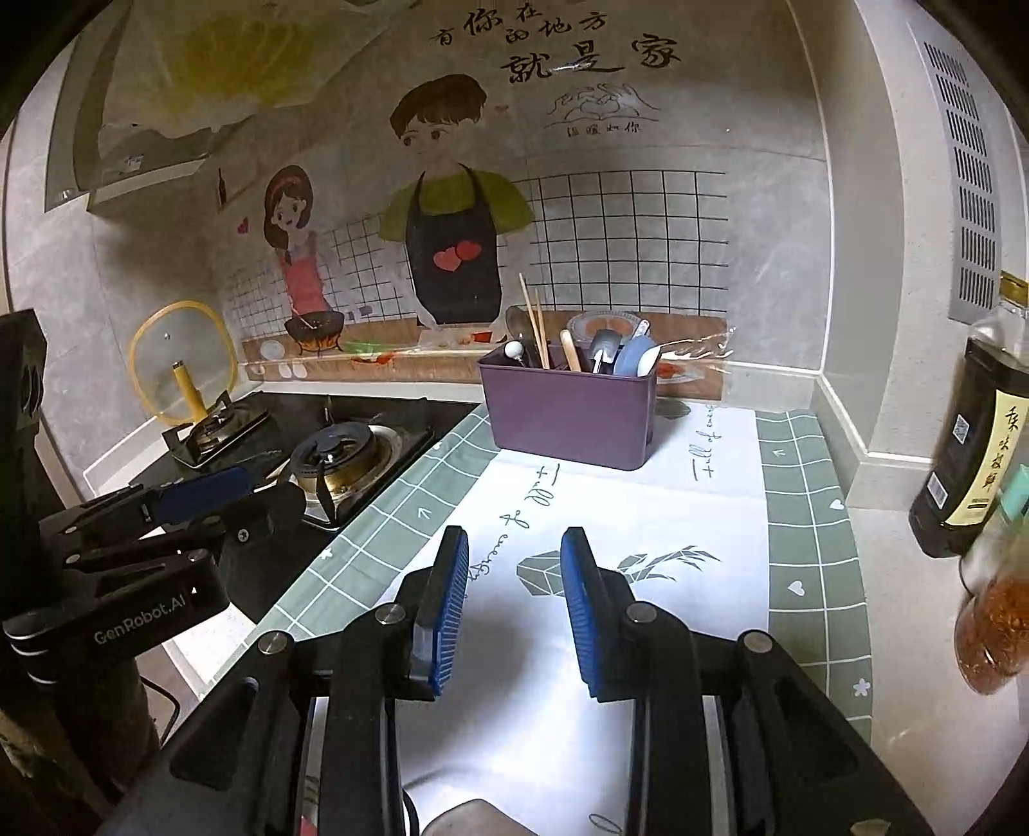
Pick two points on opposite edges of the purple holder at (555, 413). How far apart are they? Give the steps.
True size ≈ 18.6 cm
Opposite edges: (483, 388), (653, 419)
Size in the image = √((653 - 483)² + (419 - 388)²) = 173 px
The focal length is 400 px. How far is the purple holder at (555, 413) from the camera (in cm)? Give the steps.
Distance = focal length · true size / size in the image = 400 · 18.6 / 173 = 43.0 cm
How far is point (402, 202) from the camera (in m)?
0.539
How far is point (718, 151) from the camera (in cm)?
33.6
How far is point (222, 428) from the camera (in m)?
0.635
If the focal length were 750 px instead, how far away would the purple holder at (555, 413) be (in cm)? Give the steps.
Distance = focal length · true size / size in the image = 750 · 18.6 / 173 = 80.6 cm
